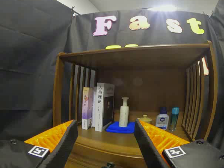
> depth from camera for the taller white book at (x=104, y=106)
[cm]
Approximately 54.2 cm.
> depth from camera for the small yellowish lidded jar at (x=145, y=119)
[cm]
Approximately 56.1 cm.
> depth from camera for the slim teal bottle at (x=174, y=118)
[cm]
Approximately 49.9 cm.
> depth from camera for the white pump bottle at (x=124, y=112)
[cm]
Approximately 57.8 cm.
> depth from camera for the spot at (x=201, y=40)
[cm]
Approximately 103.2 cm.
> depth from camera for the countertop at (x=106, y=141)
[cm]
Approximately 42.7 cm.
